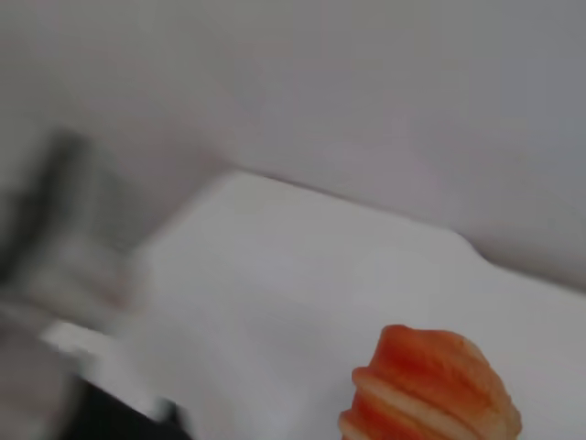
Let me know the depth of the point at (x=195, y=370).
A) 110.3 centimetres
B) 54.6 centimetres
B) 54.6 centimetres
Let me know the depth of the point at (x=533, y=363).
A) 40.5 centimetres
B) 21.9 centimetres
A) 40.5 centimetres
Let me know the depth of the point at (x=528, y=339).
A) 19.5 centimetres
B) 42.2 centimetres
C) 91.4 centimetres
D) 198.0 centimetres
B) 42.2 centimetres
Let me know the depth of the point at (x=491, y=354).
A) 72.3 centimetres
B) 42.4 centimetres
B) 42.4 centimetres
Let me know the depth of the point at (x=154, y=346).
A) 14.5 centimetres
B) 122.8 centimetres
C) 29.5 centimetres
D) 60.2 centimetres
D) 60.2 centimetres
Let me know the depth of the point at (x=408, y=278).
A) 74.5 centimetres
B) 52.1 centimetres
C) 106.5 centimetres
B) 52.1 centimetres
